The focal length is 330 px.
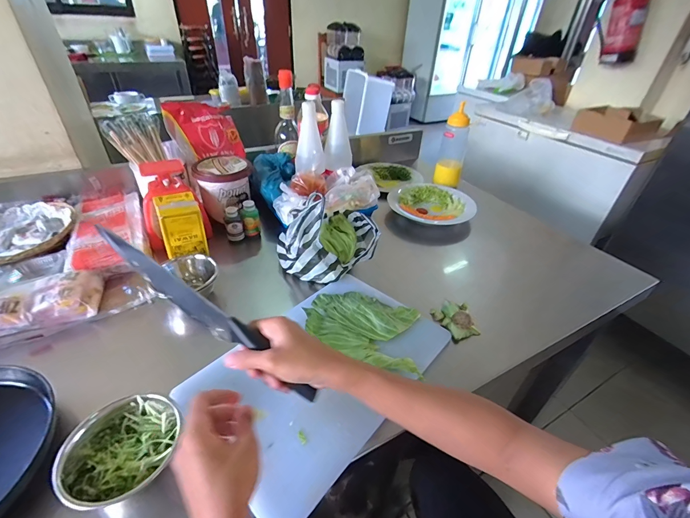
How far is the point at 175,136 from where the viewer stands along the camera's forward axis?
776mm

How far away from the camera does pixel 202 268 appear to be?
0.587 metres

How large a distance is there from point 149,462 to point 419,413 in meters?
0.285

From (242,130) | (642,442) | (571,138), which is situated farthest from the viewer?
(571,138)

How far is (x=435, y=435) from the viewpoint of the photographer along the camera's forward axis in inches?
13.37

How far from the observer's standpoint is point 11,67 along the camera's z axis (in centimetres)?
63.4

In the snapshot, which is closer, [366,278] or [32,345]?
[32,345]

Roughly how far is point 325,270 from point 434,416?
31.1 centimetres

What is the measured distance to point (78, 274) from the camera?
1.768 feet

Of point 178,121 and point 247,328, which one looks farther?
point 178,121

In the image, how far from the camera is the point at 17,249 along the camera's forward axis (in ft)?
2.034

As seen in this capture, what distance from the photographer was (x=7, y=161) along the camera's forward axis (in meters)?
0.696

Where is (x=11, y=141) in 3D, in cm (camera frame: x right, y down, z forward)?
(-69.9, -24.5, 68.5)

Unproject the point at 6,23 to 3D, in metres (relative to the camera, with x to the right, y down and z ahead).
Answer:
(-0.621, -0.432, 0.601)

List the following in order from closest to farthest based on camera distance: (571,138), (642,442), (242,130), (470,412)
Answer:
(642,442), (470,412), (242,130), (571,138)

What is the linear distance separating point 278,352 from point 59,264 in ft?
1.666

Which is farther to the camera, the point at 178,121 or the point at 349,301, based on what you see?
the point at 178,121

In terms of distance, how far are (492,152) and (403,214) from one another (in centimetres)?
185.1

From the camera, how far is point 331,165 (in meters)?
0.812

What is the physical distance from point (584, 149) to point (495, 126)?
2.041ft

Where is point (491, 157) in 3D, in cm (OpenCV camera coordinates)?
(104.7, -72.4, 234.2)

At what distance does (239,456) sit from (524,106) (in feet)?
7.390

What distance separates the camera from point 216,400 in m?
0.321
